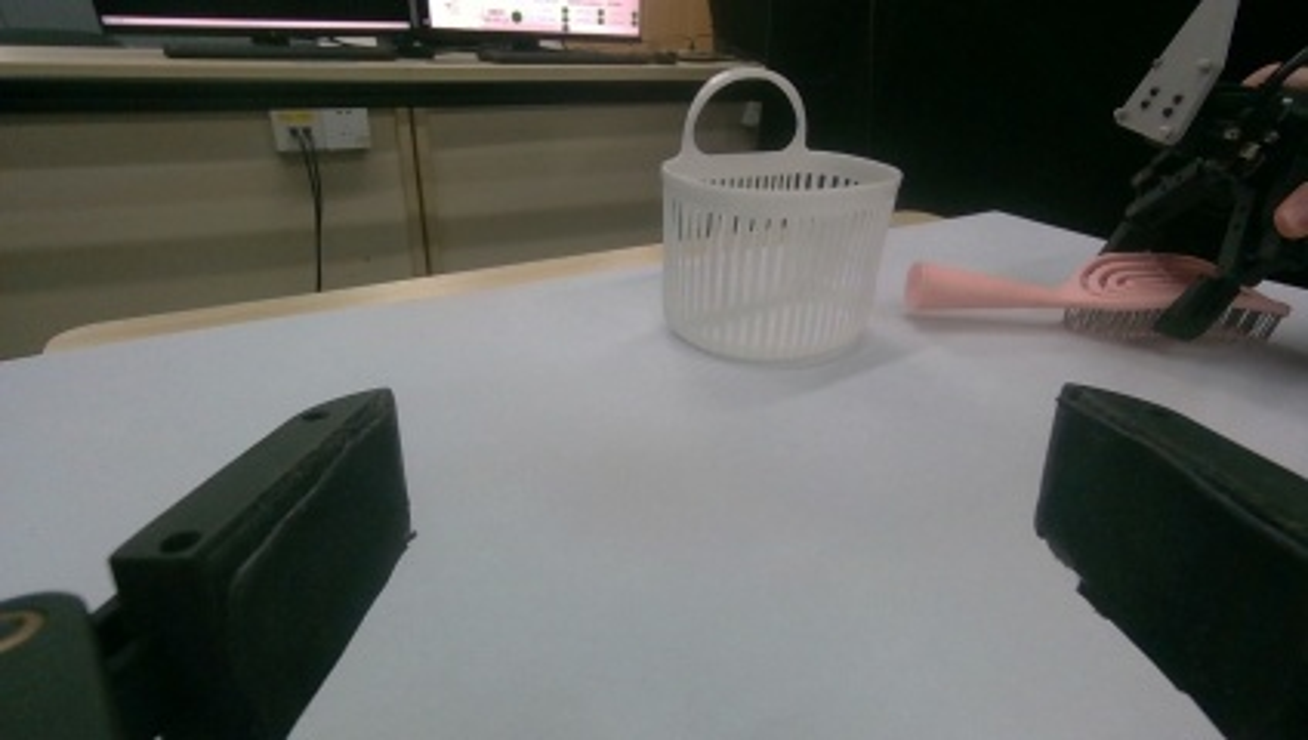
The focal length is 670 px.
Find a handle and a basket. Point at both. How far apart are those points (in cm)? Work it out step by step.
Handle: at (751, 72), depth: about 36.8 cm
Basket: at (775, 214), depth: about 31.6 cm
Difference in the image plane: about 9.1 cm
Depth difference = 36.8 - 31.6 = 5.2 cm
Straight-line distance = sqrt(difference in the image plane^2 + depth difference^2) = sqrt(9.1^2 + 5.2^2) = 10.5 cm
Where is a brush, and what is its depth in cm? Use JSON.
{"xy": [1115, 297], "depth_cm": 40.3}
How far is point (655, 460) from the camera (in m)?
0.279
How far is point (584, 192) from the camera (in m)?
1.660
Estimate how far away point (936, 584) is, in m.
0.224
